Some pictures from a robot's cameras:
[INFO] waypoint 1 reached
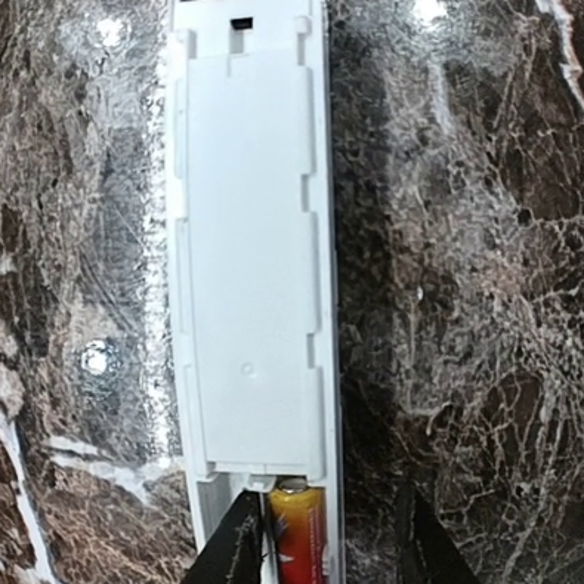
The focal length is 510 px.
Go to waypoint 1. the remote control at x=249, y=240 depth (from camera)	8.4 cm
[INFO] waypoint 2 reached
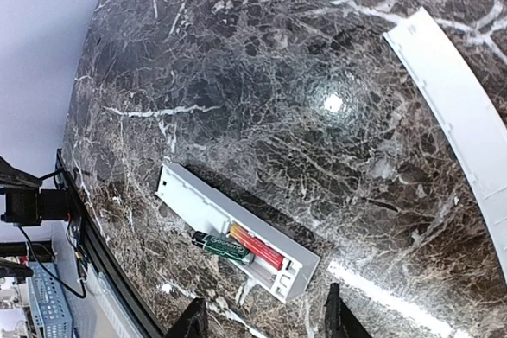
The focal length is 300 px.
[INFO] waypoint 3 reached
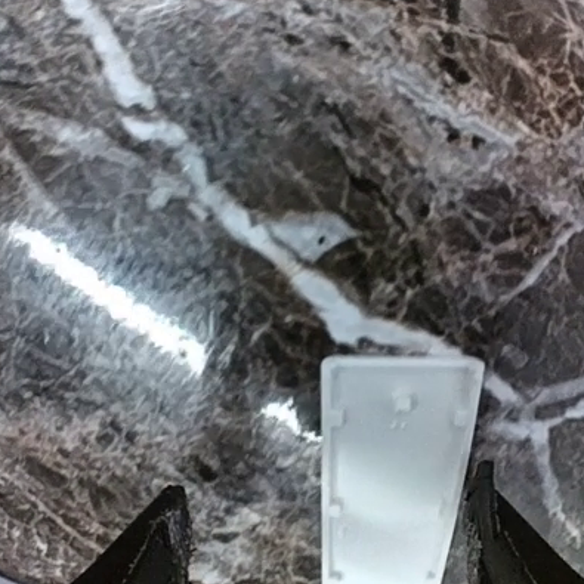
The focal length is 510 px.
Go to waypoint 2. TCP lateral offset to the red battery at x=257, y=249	0.5 cm left
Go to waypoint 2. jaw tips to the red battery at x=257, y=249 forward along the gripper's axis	7.0 cm
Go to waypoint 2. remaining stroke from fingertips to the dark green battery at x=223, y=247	7.8 cm
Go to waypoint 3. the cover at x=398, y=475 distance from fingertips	1.6 cm
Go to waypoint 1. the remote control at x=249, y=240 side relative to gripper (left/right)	Left
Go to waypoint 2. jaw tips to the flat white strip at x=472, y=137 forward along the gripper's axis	4.9 cm
